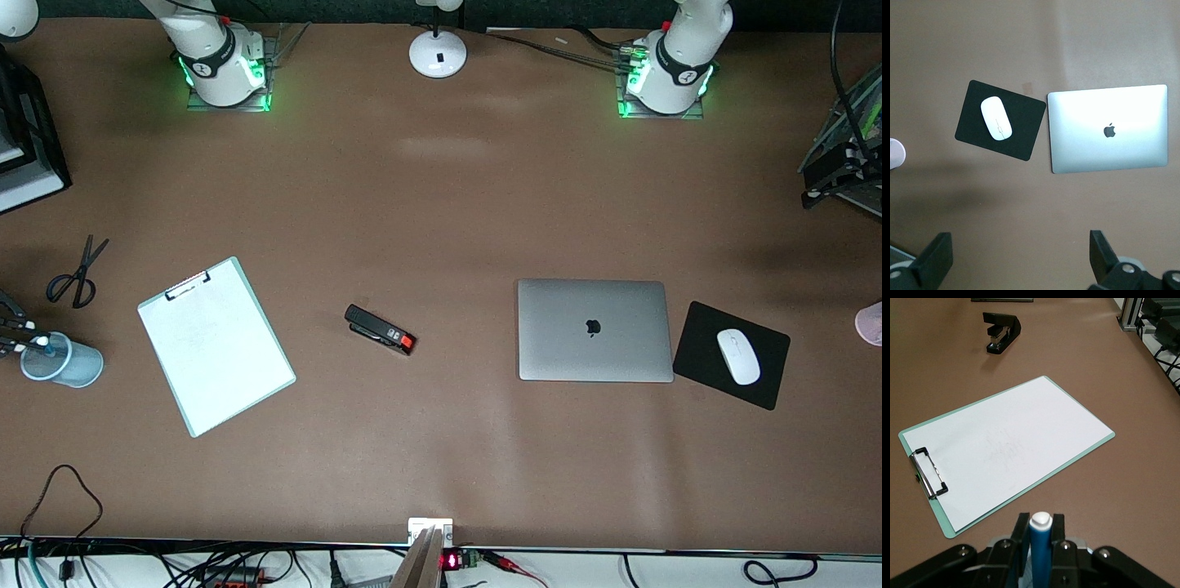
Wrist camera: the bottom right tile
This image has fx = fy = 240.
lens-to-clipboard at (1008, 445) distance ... 39 cm
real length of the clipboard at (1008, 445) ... 31 cm
